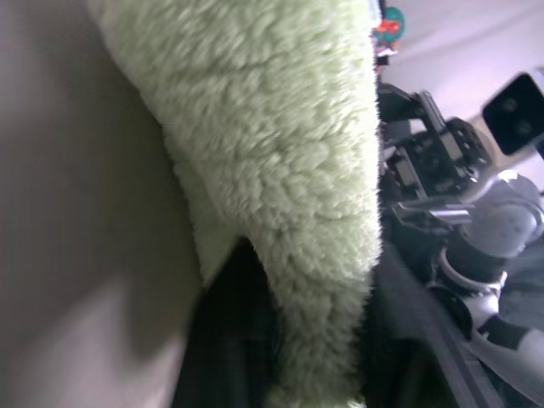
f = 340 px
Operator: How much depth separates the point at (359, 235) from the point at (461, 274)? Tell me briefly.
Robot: About 27.6 cm further away.
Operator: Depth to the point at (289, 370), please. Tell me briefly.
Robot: Roughly 6.6 cm from the viewpoint.
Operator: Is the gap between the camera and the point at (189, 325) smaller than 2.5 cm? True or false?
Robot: False
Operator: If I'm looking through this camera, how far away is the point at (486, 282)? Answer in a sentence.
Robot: It's 33.1 cm away.
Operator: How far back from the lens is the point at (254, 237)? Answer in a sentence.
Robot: It's about 6.2 cm away.
